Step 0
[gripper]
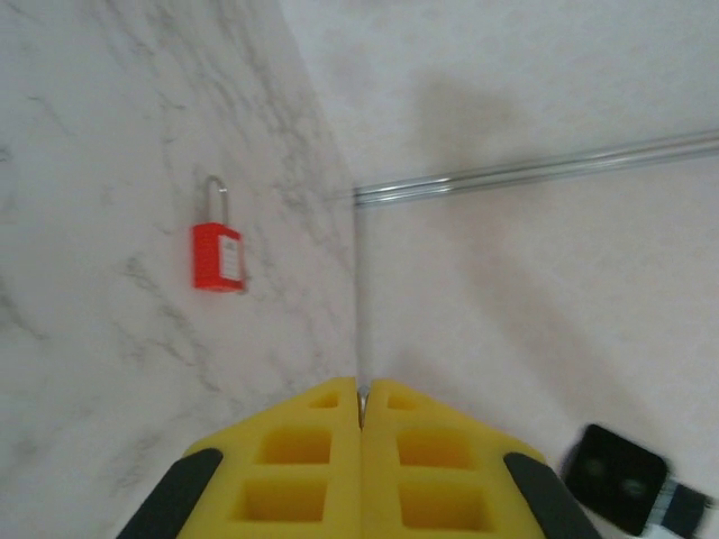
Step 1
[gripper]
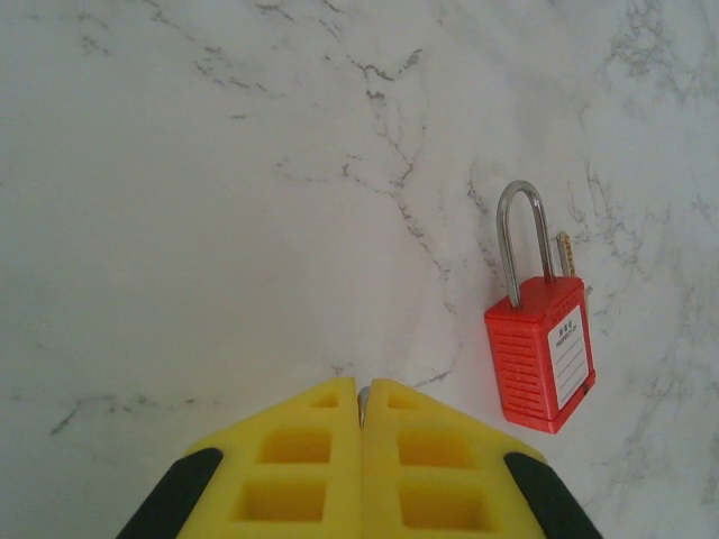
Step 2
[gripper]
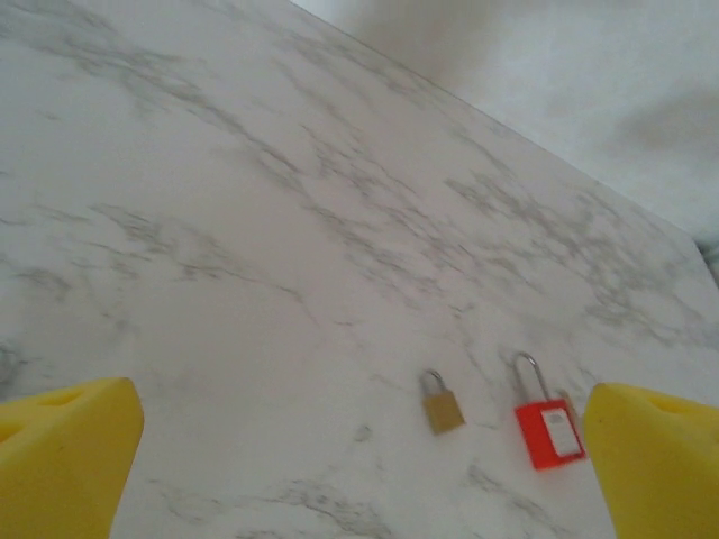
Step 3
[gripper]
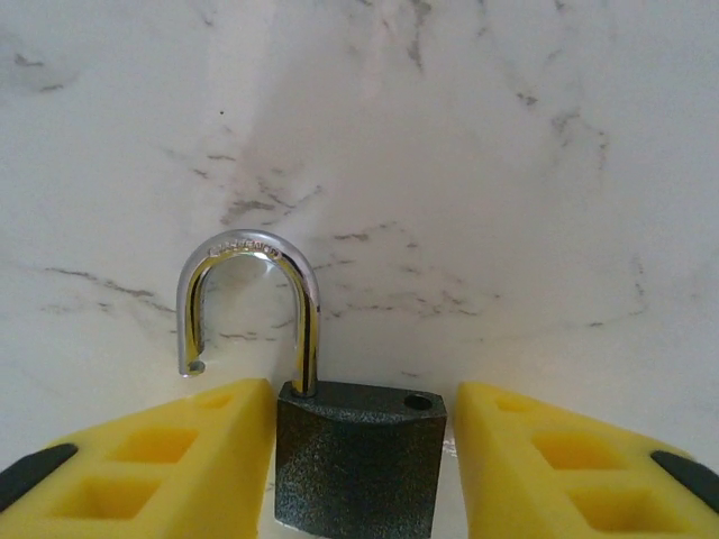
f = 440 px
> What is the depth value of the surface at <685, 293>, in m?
roughly 0.089 m
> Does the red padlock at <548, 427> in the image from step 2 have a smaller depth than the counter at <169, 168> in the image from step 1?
no
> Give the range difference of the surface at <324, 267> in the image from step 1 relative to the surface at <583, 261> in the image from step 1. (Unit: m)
roughly -0.104 m
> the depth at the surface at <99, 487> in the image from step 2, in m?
roughly 0.083 m
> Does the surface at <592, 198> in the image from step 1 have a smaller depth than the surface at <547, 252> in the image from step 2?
yes
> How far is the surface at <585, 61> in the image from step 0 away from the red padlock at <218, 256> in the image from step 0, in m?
roughly 0.632 m
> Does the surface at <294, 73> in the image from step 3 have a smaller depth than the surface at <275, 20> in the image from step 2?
yes
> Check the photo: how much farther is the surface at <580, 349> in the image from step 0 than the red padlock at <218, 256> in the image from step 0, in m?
roughly 0.436 m
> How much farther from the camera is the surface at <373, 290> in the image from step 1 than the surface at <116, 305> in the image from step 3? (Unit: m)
0.035 m
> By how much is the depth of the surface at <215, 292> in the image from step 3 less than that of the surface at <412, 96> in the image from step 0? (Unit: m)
0.626 m
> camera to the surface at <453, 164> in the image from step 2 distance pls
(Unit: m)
roughly 0.470 m
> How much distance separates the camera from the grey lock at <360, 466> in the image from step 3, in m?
roughly 0.082 m
